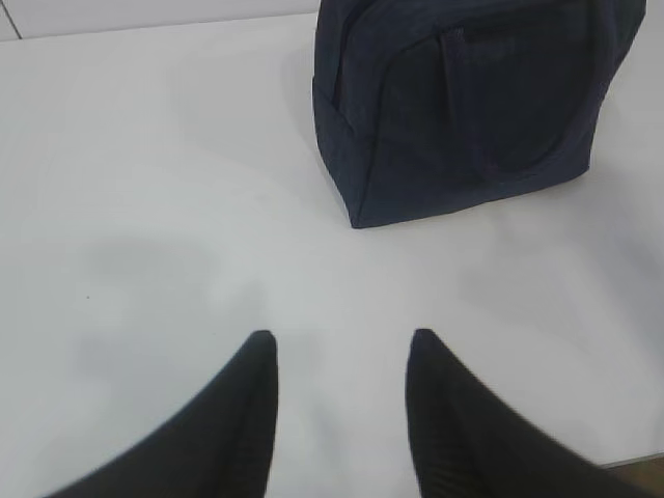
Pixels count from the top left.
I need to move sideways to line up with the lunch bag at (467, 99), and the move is 0.088 meters to the right.
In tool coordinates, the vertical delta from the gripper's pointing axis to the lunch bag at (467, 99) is 0.032 meters up.
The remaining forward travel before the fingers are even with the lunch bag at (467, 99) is 0.256 meters.
